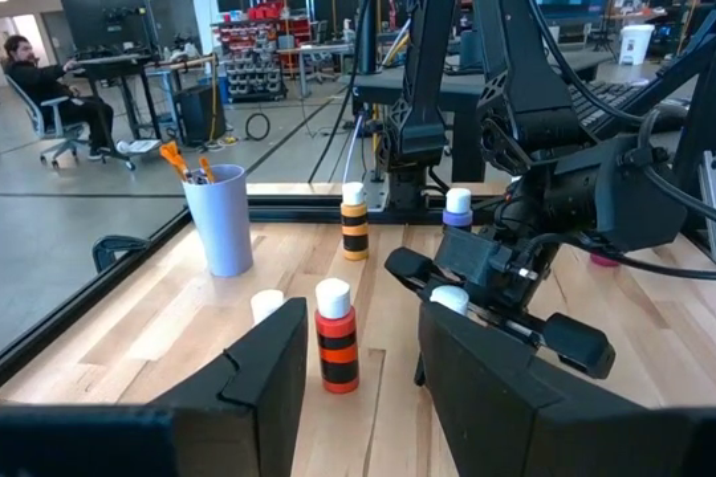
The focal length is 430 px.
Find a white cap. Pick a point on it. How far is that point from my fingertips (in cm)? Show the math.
Where the fingertips would meet: pixel (364, 317), depth: about 11.0 cm
White cap: pixel (334, 289), depth: about 33.5 cm
Ahead = object depth - fingertip depth = 33.5 - 11.0 = 22.5 cm
Right of the fingertips: about -0.2 cm
Down from the fingertips: about 1.8 cm
Straight-line distance = sqrt(ahead^2 + right^2 + down^2) = sqrt(22.5^2 + (-0.2)^2 + 1.8^2) = 22.6 cm
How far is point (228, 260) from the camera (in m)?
0.55
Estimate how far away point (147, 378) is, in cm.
40.6
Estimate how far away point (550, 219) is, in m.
0.32
